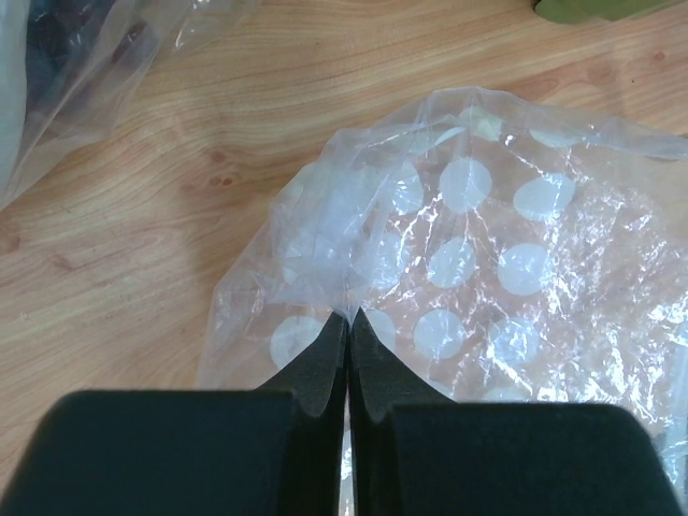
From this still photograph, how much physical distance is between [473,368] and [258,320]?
0.110 m

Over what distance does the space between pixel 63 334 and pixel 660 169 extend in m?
0.310

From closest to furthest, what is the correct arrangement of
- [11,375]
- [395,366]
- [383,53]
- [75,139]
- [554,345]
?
[395,366] → [75,139] → [11,375] → [383,53] → [554,345]

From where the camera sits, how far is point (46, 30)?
115 mm

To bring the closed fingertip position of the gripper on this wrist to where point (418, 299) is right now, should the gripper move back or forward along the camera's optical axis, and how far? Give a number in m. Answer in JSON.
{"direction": "forward", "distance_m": 0.051}

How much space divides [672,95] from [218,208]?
0.289 metres

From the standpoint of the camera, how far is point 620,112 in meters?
0.255

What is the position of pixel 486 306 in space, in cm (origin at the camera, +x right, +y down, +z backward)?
(6.8, 2.3, -21.1)

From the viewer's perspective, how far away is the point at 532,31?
8.98 inches

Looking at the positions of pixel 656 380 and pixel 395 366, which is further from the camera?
pixel 656 380

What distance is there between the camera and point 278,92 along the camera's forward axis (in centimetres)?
19.0

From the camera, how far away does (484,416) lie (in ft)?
0.105

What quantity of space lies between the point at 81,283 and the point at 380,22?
0.592 ft

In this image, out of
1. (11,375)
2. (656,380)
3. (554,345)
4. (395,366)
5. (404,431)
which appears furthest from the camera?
(656,380)

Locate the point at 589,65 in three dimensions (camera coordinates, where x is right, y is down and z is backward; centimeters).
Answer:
(14.0, -11.5, -24.3)

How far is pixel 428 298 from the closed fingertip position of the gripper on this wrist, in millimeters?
65

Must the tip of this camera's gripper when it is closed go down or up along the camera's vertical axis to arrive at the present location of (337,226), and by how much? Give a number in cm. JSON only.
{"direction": "up", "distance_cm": 3.4}

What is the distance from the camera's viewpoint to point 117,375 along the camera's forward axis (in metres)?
0.184

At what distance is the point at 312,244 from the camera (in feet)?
0.544

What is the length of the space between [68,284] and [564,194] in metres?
0.236

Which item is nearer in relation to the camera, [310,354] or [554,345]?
[310,354]

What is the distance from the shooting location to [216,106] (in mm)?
183

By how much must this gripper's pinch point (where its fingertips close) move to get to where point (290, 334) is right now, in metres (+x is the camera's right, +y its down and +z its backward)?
(-0.024, 0.011, -0.029)

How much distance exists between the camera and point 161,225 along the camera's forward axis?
0.182 metres

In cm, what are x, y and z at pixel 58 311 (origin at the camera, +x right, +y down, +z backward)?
(-12.2, 2.1, -17.4)
